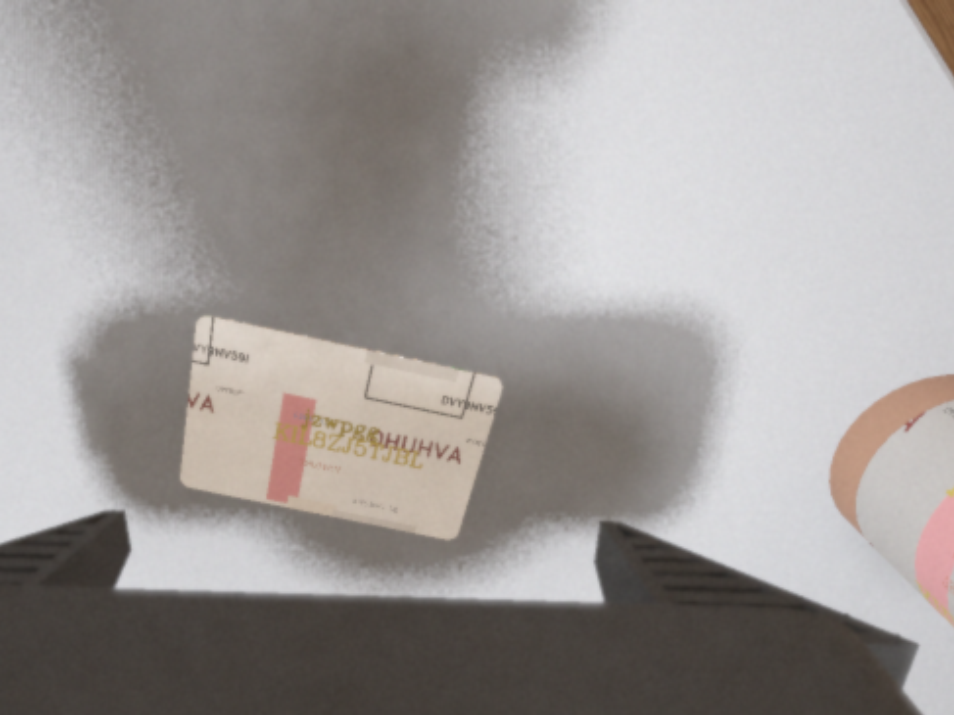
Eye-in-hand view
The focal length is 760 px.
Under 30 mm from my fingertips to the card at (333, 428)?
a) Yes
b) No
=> b) No
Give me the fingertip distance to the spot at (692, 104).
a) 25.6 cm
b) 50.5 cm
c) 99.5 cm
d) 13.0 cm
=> d) 13.0 cm
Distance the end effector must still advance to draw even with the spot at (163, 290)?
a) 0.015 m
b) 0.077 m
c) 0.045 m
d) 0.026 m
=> b) 0.077 m
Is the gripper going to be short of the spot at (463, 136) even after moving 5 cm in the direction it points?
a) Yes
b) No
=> a) Yes
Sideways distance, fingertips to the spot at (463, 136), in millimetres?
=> right 20 mm
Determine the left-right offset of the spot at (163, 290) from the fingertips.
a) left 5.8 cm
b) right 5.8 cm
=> a) left 5.8 cm
